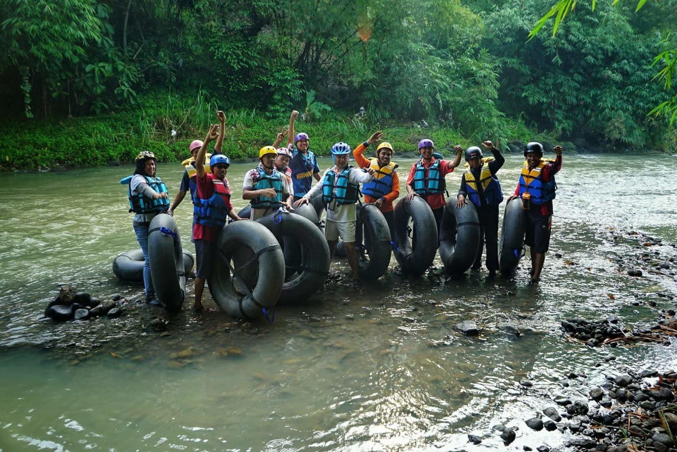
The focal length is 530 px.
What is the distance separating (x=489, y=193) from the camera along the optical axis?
6.93m

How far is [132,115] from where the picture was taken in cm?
2009

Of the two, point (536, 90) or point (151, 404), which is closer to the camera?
point (151, 404)

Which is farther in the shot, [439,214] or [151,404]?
[439,214]

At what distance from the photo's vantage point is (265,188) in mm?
6023

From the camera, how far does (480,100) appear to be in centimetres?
2733

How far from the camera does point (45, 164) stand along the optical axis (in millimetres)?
16484

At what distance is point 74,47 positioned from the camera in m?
16.6

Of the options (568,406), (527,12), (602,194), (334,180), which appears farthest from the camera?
(527,12)

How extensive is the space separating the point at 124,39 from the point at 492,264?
740 inches

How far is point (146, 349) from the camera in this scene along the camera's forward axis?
4.79 m

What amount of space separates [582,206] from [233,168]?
1106 cm

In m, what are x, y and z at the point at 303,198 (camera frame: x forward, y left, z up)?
(6.69, 0.44, 0.34)

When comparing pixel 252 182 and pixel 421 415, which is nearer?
pixel 421 415

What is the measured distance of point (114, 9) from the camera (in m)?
21.0

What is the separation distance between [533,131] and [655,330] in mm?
26953

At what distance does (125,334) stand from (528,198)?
488 cm

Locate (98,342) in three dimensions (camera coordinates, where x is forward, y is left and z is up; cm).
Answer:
(494, 223, -109)

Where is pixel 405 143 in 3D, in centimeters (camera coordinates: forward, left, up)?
(2425, -304, 376)

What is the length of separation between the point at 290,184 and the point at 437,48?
84.1 feet

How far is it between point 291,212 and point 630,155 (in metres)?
26.6

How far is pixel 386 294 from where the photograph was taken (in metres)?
6.38

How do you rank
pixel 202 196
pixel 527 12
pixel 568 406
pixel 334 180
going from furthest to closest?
pixel 527 12 → pixel 334 180 → pixel 202 196 → pixel 568 406
